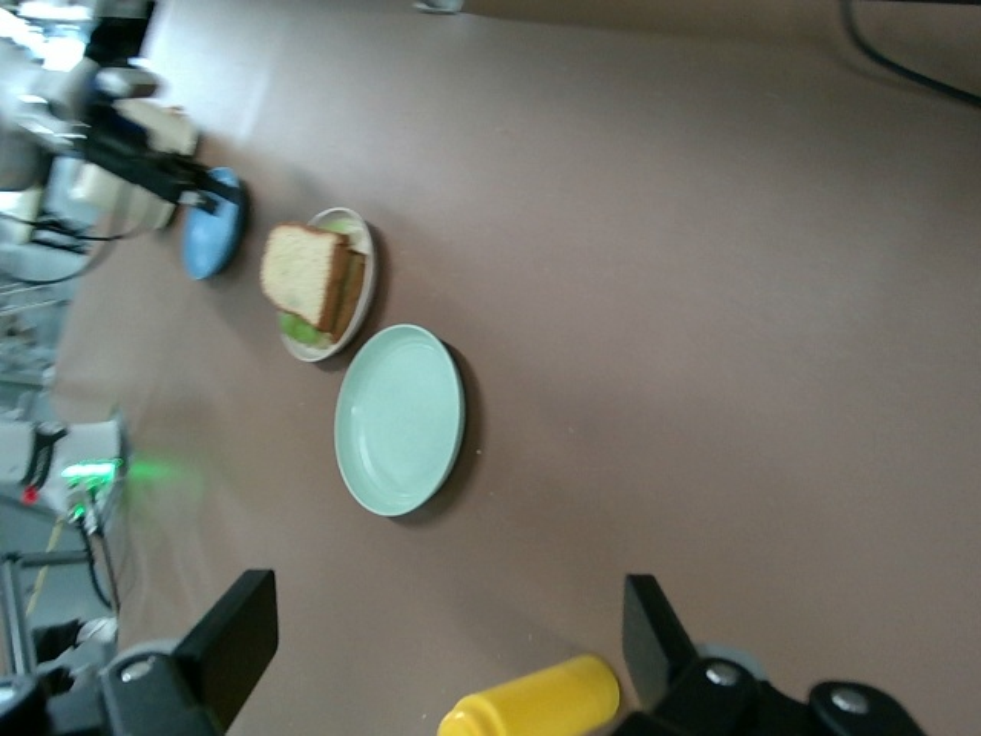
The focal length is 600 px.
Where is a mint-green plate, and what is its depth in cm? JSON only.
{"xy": [400, 402], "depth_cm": 64.6}
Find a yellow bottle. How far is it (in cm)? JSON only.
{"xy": [567, 698], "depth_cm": 39.2}
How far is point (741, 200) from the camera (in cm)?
43.2
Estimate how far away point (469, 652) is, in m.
0.537
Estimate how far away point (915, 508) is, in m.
0.337
